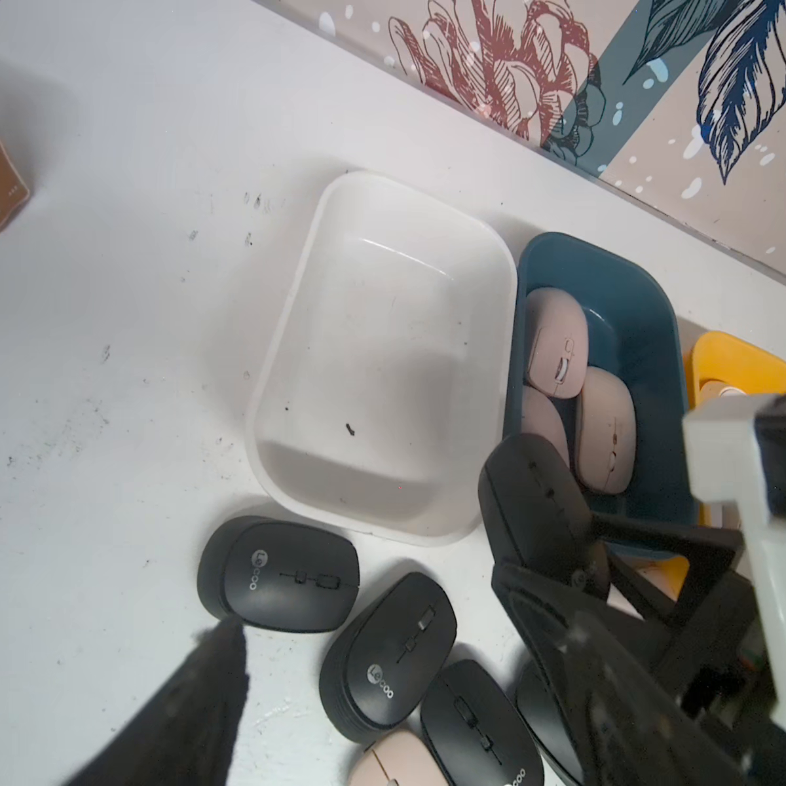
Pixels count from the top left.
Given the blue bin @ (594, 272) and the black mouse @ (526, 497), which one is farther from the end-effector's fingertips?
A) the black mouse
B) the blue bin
B
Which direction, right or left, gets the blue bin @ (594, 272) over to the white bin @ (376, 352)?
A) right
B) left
B
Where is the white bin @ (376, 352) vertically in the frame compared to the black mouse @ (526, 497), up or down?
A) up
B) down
A
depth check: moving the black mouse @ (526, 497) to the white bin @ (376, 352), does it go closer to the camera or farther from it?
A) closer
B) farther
B
